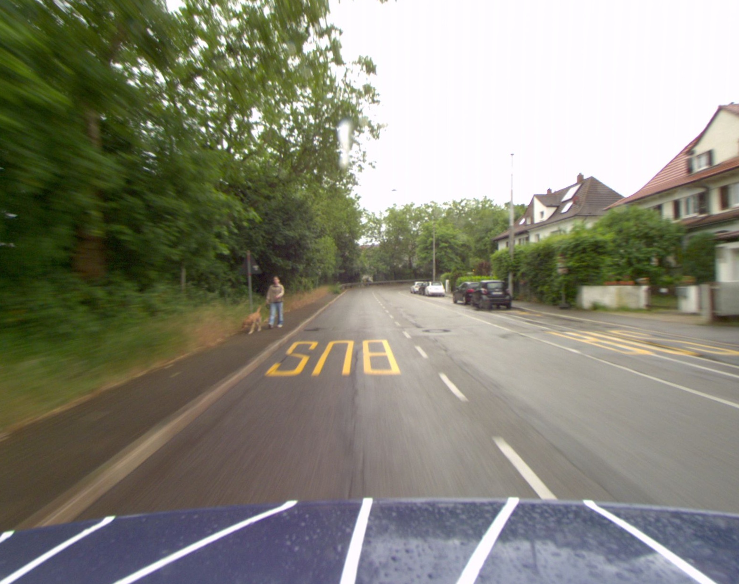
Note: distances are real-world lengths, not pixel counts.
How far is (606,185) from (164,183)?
44.1 metres

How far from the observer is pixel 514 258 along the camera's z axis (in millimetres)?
28707

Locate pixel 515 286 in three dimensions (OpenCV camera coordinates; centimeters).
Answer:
(996, -40, 2941)

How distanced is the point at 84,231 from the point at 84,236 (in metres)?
1.73

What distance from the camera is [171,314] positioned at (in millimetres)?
9955

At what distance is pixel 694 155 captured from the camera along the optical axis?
26692 mm

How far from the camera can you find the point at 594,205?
1617 inches

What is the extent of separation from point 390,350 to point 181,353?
458cm

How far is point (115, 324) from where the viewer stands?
8.22 m

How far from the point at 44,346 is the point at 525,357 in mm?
8960

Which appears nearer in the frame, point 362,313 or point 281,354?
point 281,354

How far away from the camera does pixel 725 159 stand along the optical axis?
2444 cm

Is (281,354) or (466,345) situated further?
(466,345)

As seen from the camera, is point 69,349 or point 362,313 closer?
point 69,349

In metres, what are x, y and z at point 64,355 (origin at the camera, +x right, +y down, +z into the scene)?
(-5.03, 1.04, 7.10)

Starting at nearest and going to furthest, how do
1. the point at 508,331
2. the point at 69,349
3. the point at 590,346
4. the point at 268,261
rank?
the point at 69,349 → the point at 590,346 → the point at 508,331 → the point at 268,261

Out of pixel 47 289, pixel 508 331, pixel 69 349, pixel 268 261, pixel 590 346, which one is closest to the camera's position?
pixel 69 349

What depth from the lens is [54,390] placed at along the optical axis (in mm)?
5933

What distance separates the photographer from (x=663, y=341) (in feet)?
36.4

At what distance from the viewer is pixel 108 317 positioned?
838 cm

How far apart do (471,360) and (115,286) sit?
25.5 feet

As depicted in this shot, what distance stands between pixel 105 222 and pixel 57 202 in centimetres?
378

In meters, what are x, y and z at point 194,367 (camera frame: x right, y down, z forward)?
(-3.23, 1.40, 7.98)
